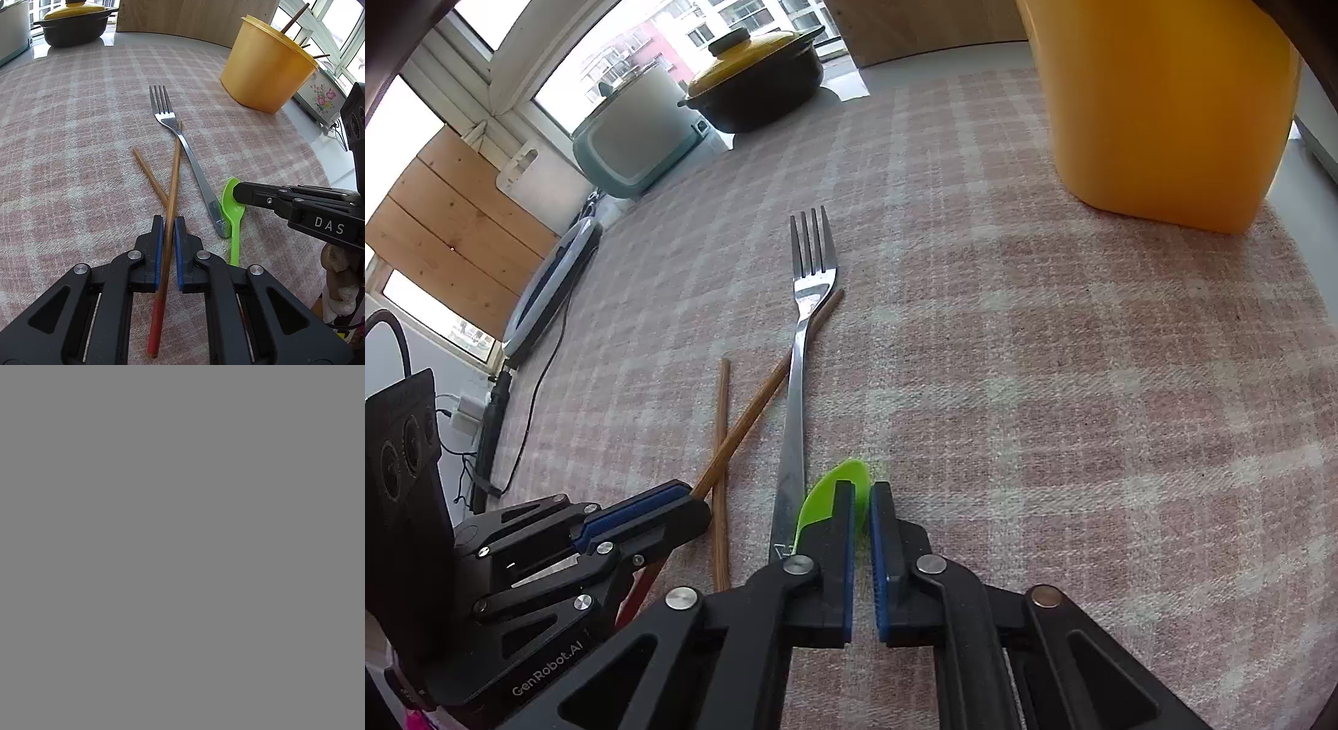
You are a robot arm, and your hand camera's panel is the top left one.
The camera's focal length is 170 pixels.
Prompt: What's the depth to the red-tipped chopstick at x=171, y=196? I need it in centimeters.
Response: 14.0

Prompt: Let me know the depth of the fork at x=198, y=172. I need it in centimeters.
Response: 16.5

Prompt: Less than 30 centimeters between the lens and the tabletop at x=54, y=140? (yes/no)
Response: Yes.

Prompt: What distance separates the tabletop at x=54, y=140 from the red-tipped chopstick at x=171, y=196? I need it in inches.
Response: 5.0

